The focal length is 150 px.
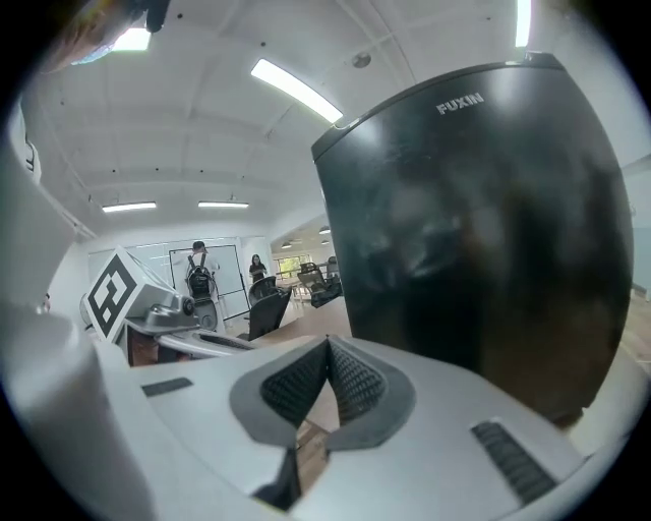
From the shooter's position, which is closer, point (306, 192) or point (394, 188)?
point (394, 188)

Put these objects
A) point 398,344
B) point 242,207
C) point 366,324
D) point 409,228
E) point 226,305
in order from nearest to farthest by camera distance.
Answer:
point 409,228 < point 398,344 < point 366,324 < point 226,305 < point 242,207

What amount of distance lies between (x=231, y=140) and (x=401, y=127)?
3750 millimetres

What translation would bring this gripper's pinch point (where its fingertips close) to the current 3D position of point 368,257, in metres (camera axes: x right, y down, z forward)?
(0.057, -0.055, 0.078)

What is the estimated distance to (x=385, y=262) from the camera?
0.171m

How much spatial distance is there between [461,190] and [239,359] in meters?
0.205

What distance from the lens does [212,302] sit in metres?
1.713

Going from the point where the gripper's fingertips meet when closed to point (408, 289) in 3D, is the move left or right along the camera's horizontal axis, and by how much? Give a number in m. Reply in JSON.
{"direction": "right", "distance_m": 0.095}

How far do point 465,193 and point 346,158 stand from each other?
146mm

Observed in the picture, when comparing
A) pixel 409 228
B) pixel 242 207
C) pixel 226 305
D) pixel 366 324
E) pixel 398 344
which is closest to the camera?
pixel 409 228

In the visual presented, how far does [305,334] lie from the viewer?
0.644 meters

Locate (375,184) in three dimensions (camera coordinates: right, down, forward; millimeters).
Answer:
(55, -86, 163)

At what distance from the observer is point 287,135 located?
8.602 ft

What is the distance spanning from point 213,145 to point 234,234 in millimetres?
2919

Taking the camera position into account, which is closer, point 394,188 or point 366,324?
point 394,188

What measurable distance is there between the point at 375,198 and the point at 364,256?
7.1 centimetres

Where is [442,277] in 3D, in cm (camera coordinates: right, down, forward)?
(11.3, 1.8, 13.1)

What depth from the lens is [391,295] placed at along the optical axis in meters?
0.171

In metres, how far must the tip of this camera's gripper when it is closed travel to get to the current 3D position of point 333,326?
0.631

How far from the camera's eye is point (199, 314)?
5.193 ft

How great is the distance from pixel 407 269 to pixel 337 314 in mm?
724

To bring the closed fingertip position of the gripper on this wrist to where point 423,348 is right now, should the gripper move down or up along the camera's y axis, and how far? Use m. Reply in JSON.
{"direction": "down", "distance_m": 0.051}

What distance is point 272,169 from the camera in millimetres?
3580

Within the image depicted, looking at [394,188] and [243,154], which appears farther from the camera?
[243,154]

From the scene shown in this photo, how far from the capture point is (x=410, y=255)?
15.0cm

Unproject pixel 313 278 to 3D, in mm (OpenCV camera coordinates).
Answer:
(-274, 359, 2905)

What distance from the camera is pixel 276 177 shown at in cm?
395.6
